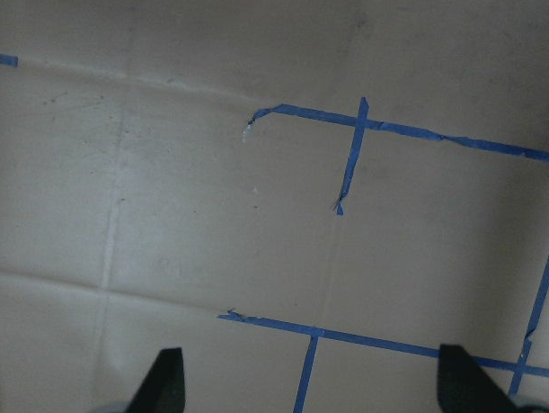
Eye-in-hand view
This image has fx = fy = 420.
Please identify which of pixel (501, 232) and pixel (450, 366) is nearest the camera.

pixel (450, 366)

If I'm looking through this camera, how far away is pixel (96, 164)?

roughly 459 millimeters

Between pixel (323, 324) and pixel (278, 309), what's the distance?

roughly 55 millimeters

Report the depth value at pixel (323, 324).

roughly 477 millimeters

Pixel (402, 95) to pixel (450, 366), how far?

roughly 354 millimeters

